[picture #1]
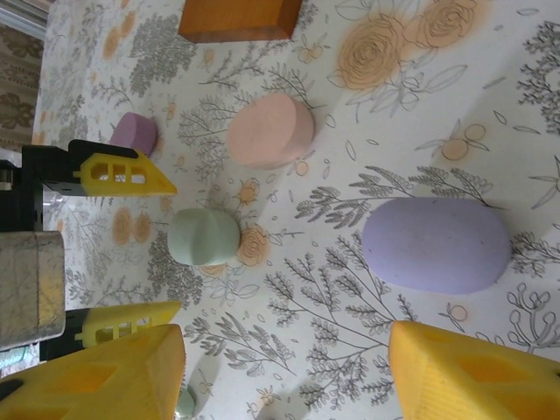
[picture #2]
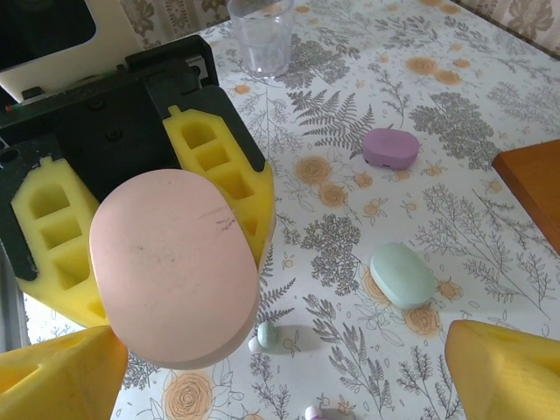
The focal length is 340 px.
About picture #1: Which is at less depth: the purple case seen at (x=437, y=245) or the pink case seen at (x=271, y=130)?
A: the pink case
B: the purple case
B
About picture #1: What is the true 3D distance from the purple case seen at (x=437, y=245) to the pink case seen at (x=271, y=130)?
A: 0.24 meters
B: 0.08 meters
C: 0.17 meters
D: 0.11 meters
D
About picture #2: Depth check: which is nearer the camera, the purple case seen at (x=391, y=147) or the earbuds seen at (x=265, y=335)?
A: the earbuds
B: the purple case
A
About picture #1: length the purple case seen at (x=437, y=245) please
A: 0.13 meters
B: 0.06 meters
B
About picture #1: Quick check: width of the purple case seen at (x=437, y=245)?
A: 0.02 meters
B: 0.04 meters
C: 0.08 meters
B
